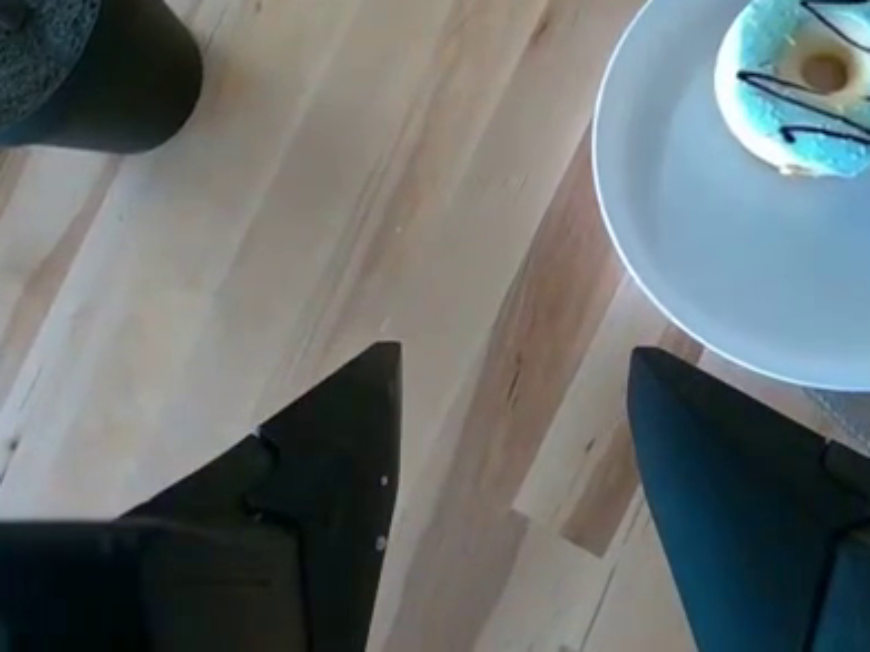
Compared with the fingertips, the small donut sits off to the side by 0.132 meters right.
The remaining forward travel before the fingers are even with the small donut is 0.194 meters.
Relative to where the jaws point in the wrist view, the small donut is 0.037 meters up.
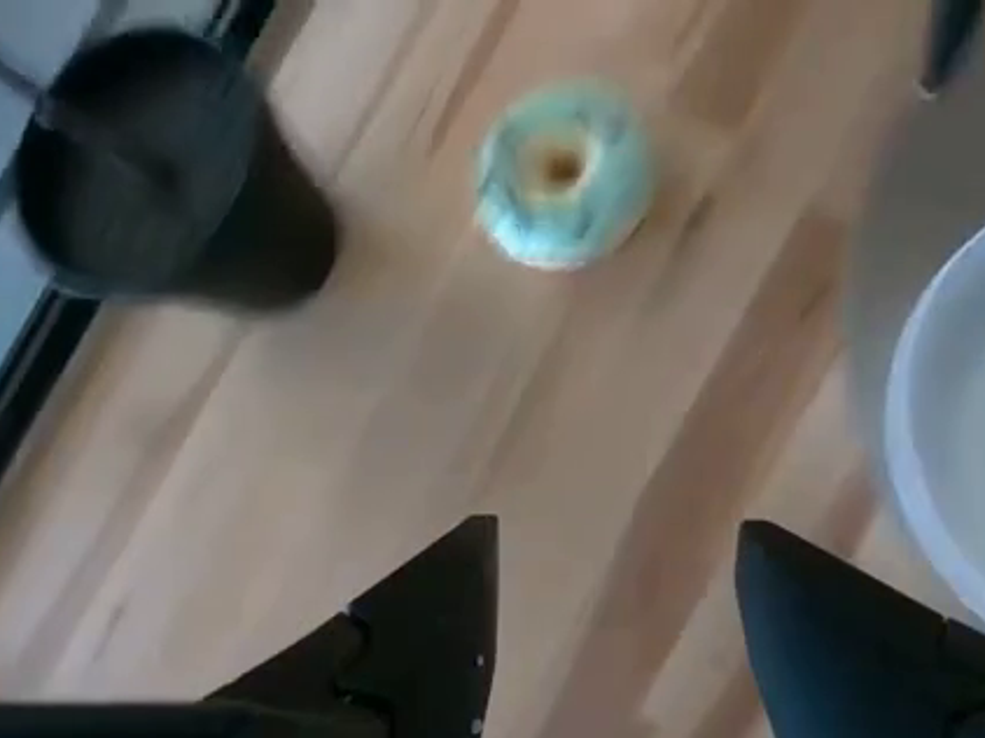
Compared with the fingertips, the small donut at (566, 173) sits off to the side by 0.010 meters left.
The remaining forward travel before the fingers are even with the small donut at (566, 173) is 0.262 meters.
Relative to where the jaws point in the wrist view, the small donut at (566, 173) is 0.046 meters up.
